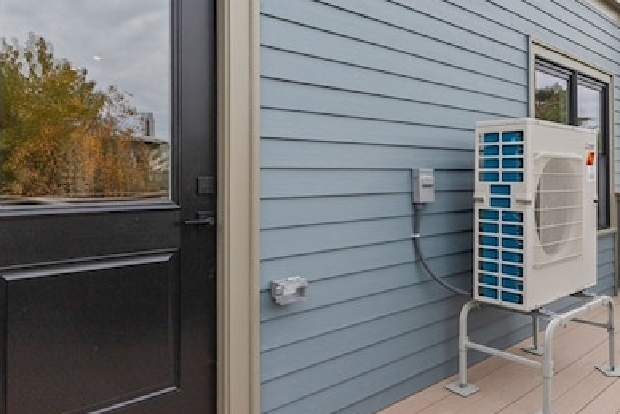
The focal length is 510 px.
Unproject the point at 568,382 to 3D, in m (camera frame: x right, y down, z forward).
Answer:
(1.41, 0.95, 2.72)

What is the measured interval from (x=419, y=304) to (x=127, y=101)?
5.80 feet

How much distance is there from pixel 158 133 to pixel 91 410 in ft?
2.96

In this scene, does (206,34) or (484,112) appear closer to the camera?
(206,34)

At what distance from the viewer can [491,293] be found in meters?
2.60

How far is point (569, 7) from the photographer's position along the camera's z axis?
3968 millimetres

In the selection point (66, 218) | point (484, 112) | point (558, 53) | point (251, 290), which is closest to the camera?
point (66, 218)

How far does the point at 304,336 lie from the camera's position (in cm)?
216

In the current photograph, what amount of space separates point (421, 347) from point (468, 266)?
2.06 ft

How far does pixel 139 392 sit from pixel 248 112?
3.37 ft

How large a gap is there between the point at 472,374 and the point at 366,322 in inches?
35.7

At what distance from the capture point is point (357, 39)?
2.31 meters

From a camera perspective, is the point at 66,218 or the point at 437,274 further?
the point at 437,274

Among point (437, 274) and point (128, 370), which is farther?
point (437, 274)

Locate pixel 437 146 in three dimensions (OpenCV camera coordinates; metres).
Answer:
(0.71, -0.34, 2.77)

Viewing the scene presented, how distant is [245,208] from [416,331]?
50.7 inches

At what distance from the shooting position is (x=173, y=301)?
1.86m

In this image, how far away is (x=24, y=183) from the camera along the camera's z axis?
1.54m

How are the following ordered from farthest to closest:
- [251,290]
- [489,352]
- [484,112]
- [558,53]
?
1. [558,53]
2. [484,112]
3. [489,352]
4. [251,290]

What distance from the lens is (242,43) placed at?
73.7 inches

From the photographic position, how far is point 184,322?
189 centimetres

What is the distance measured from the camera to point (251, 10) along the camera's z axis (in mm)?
1888

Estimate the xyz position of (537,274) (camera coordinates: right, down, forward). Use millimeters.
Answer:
(1125, 329, 2453)
